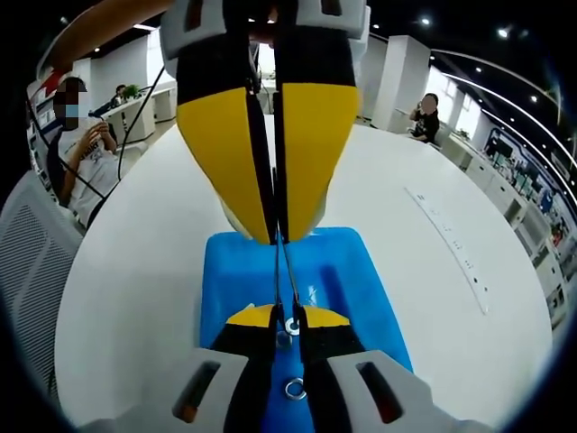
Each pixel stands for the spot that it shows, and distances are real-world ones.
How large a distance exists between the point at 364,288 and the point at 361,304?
14mm

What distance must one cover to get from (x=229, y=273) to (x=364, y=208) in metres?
0.208

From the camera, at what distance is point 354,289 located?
146 millimetres

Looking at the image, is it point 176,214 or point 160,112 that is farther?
point 160,112

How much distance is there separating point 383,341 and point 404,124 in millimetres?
4177

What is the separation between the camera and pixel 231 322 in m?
0.080

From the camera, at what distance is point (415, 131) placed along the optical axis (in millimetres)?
1988

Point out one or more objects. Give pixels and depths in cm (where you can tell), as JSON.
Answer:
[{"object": "small washer", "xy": [290, 325]}, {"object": "container", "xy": [361, 271], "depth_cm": 14.0}]

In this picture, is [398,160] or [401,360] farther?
[398,160]

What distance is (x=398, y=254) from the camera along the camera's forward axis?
0.693 feet

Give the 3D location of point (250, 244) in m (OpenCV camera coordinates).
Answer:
(-0.031, 0.019, 0.144)

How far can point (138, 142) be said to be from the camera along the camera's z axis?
229.5 centimetres

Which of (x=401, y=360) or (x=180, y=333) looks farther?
(x=180, y=333)

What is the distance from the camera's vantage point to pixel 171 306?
13.6 cm

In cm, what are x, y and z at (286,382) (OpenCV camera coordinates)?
(-0.3, 12.1, 10.5)

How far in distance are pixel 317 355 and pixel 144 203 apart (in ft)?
0.960

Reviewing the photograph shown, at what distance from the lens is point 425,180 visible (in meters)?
0.390

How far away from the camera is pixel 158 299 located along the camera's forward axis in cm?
13.7
